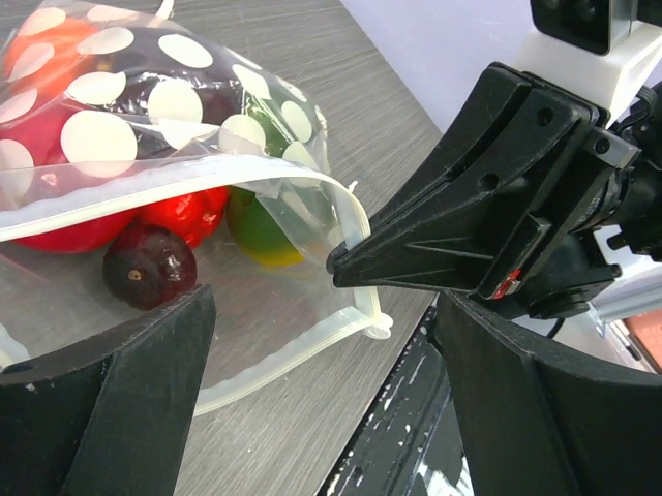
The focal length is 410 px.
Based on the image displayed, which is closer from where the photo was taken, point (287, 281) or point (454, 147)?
point (454, 147)

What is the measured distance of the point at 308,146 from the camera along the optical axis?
277mm

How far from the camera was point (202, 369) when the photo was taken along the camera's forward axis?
0.135 metres

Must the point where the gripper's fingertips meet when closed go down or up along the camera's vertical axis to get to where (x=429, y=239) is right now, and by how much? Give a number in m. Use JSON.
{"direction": "up", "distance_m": 0.022}

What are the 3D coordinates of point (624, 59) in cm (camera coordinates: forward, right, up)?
(15.8, 11.6, 7.5)

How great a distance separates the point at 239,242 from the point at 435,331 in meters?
0.225

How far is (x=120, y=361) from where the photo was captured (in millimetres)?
83

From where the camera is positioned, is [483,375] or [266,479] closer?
[483,375]

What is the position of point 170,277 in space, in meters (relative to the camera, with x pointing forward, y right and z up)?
(0.226, -0.090, -0.015)

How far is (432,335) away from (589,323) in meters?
0.417

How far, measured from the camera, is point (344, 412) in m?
0.321

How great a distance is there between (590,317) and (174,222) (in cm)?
70.3

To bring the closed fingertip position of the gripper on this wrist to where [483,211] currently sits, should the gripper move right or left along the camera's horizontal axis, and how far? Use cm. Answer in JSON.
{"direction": "right", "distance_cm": 7.3}

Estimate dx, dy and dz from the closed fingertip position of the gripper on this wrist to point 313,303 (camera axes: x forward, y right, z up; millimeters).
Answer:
(199, -13, -29)

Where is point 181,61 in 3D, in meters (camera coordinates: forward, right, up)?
(0.216, -0.080, 0.101)

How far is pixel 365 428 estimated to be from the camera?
0.326 metres

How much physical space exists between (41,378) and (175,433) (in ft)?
0.185

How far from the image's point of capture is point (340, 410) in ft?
1.049

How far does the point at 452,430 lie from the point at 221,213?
0.947ft

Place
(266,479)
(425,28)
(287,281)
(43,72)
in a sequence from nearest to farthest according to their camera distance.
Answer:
1. (43,72)
2. (266,479)
3. (287,281)
4. (425,28)

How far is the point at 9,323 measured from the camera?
0.714 ft

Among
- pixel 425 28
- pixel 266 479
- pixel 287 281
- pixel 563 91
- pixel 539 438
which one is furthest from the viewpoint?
pixel 425 28

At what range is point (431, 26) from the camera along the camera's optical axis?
619 millimetres

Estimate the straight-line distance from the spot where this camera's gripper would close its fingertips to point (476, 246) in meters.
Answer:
0.091

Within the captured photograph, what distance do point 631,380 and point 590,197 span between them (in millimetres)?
139

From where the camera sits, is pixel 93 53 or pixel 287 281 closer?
pixel 93 53

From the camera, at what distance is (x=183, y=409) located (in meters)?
0.118
